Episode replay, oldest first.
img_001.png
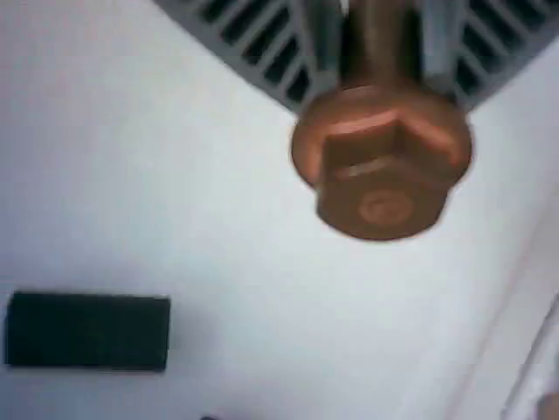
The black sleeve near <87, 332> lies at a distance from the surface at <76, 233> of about 6.6 cm.
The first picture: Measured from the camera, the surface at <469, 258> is 24.1 cm away.
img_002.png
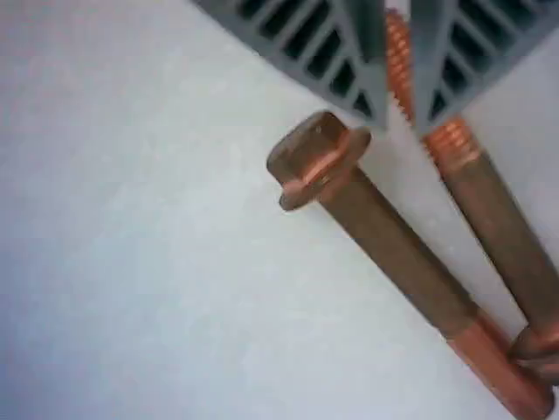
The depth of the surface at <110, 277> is 16.2 cm.
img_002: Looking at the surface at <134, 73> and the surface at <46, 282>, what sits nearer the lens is the surface at <46, 282>.
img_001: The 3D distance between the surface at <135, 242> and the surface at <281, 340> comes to 12.0 cm.
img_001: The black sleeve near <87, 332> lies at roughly 26.2 cm from the camera.
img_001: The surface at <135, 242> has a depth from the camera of 26.4 cm.
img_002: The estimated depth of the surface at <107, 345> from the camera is 15.5 cm.
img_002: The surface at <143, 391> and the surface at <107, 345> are 2.2 cm apart.
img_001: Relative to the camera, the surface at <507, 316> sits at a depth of 24.8 cm.
